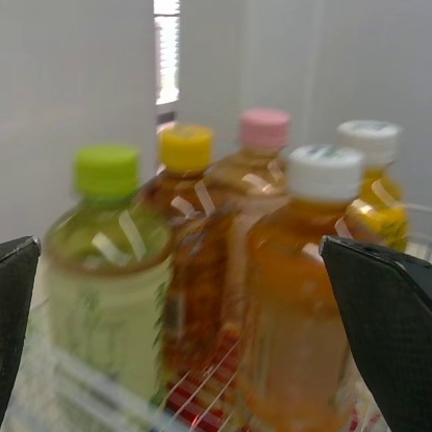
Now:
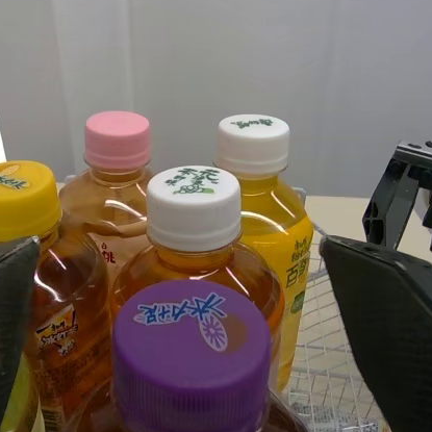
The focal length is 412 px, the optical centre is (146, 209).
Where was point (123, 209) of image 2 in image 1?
[256, 182]
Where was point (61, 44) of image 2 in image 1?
[239, 74]
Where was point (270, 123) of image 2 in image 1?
[383, 126]
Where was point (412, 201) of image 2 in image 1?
out of view
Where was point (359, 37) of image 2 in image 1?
out of view
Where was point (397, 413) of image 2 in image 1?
on the gripper
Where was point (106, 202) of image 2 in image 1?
[245, 175]
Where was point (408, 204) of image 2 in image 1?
out of view
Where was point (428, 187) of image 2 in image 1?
out of view
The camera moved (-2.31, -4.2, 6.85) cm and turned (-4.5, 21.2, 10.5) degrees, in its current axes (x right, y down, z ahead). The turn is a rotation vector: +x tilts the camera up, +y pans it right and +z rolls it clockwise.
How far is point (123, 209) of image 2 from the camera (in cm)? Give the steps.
Same point in image 1: (256, 182)
Lens distortion: small
With the camera's turn undone = (256, 182) rotated by (4.5, -21.2, -10.5) degrees = (92, 145)
Shift in y = 145 − 209 = -64 px
Pixels from centre = 145 − 209 = -64 px
Depth = (focal length × move down − pixels from centre × move ahead) / shift = (412 × (-4.2) − (-64) × 6.85) / (-64) = (-1730.4 − (-438.4)) / (-64) = -1292 / (-64) = 20.2 cm
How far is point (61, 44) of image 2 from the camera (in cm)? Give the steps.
Same point in image 1: (239, 74)
Lens distortion: small
With the camera's turn undone = (239, 74) rotated by (4.5, -21.2, -10.5) degrees = (56, 36)
Shift in y = 36 − 44 = -8 px, too small to triangulate
Depth ≈ 80.7 cm
